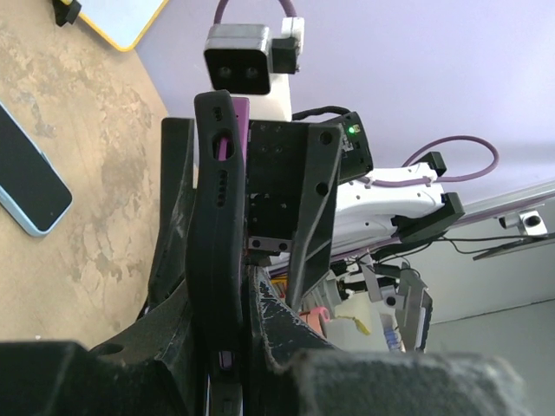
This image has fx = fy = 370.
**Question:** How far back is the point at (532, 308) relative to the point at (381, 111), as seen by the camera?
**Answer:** 2.39 m.

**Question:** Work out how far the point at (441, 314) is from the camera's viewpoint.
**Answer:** 3.24 m.

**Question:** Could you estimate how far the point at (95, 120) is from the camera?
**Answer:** 0.50 m.

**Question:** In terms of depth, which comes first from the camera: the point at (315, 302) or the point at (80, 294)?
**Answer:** The point at (80, 294).

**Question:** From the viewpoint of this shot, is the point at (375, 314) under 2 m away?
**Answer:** Nope.

